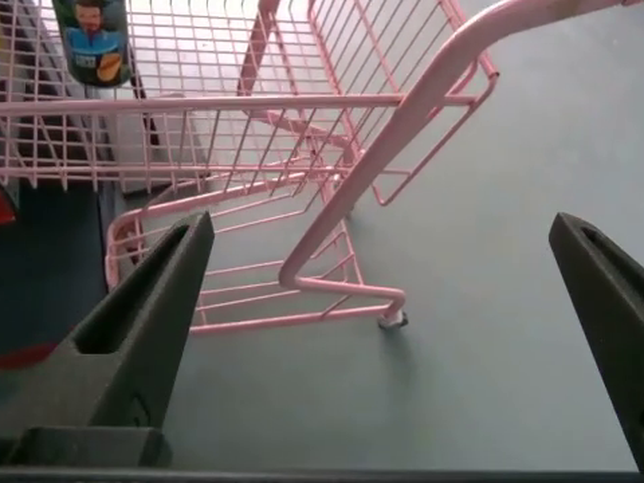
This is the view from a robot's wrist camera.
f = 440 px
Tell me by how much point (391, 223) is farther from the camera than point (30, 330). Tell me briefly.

I'd say 1.3 ft.

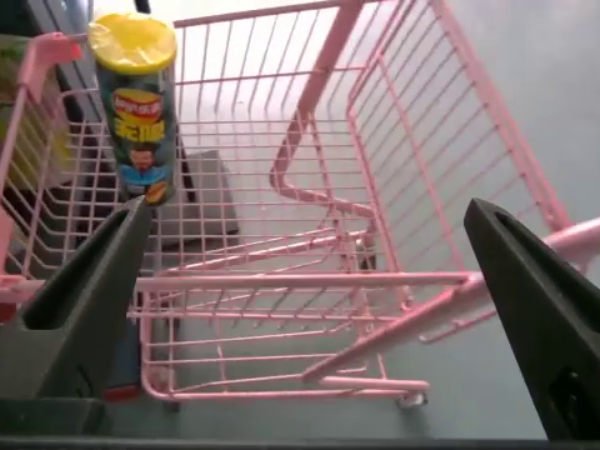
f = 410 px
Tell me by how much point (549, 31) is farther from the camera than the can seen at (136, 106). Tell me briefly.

I'd say 5.3 ft.

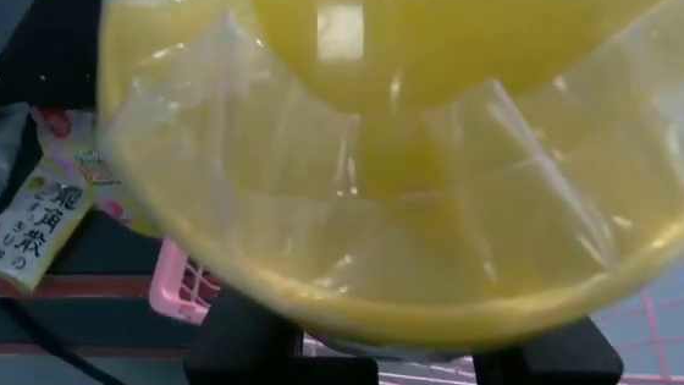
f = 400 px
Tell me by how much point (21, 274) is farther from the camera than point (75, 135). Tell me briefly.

I'd say 0.3 ft.

